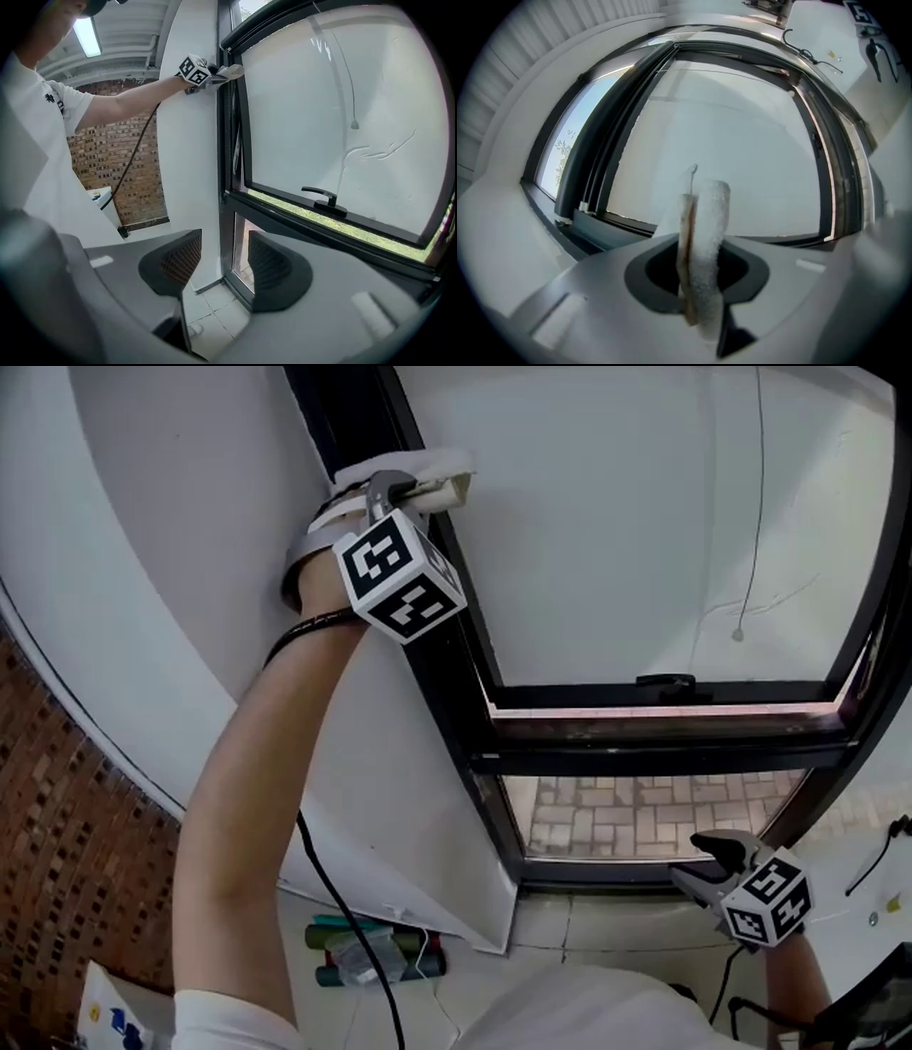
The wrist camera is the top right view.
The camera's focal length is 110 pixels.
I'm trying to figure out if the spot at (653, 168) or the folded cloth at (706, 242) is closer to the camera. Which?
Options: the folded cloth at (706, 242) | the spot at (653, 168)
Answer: the folded cloth at (706, 242)
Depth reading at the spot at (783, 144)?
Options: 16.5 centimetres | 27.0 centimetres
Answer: 27.0 centimetres
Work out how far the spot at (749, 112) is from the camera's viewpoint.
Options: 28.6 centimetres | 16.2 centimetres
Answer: 28.6 centimetres
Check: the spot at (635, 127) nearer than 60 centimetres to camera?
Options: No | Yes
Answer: Yes
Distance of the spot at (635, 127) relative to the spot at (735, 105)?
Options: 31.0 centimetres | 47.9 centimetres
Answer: 31.0 centimetres
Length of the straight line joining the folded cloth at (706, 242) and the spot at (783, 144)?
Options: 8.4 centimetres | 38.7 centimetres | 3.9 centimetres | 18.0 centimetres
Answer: 38.7 centimetres
